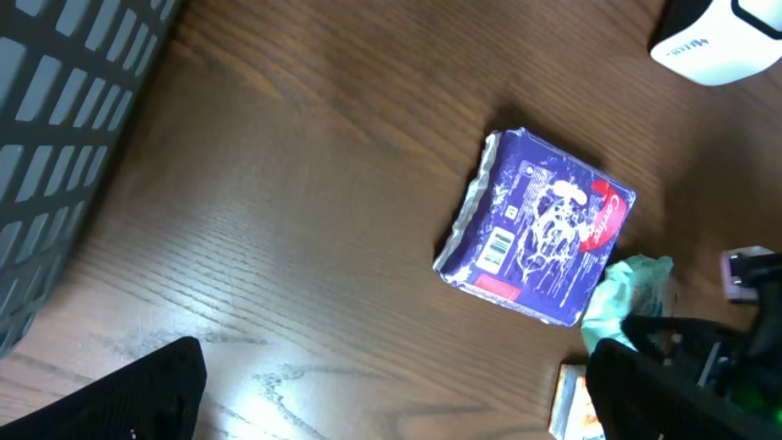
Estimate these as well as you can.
[INFO] the purple foil packet at x=544, y=212 lateral side: right
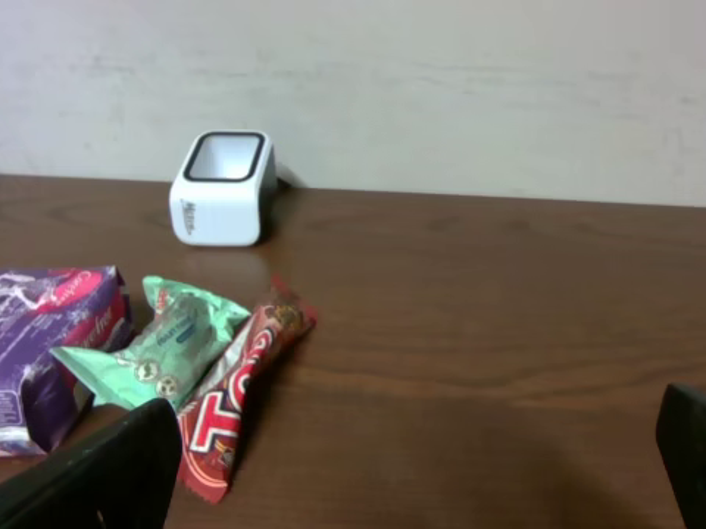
[INFO] the pale green packet at x=155, y=369 lateral side: left
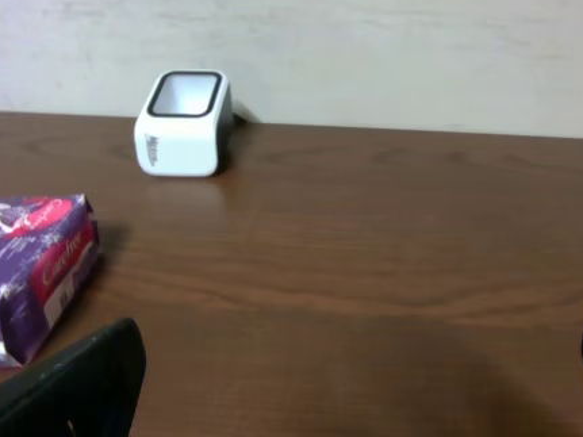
[INFO] the purple foil packet at x=10, y=246 lateral side: left
